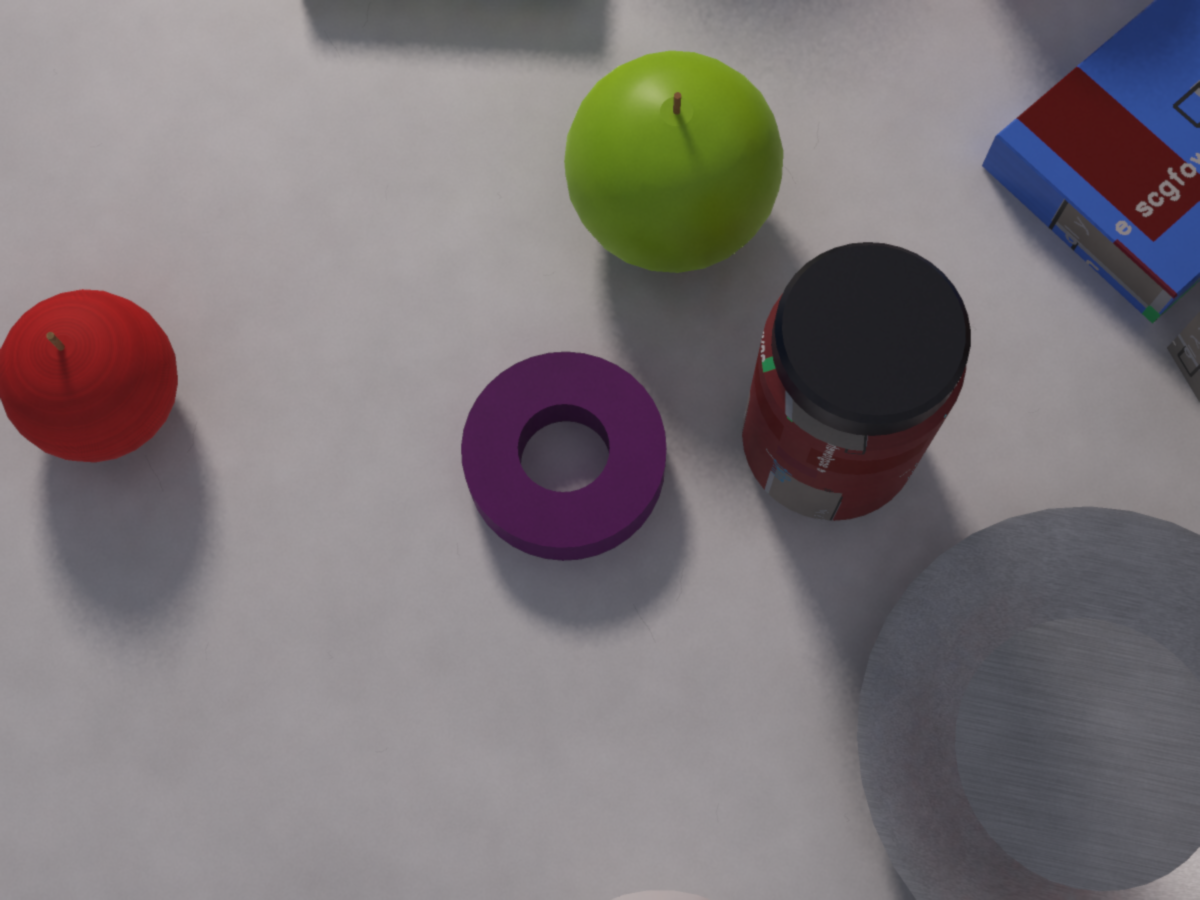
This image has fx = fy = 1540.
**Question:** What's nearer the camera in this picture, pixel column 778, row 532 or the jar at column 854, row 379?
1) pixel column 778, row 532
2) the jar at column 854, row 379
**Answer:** 2) the jar at column 854, row 379

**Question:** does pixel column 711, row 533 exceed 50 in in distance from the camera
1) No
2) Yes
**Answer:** 1) No

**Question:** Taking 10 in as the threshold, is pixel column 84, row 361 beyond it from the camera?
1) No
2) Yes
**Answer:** 2) Yes

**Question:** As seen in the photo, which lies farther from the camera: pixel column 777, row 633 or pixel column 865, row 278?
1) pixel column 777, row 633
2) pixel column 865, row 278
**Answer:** 1) pixel column 777, row 633

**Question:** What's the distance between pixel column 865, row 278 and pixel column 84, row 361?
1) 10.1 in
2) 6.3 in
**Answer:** 1) 10.1 in

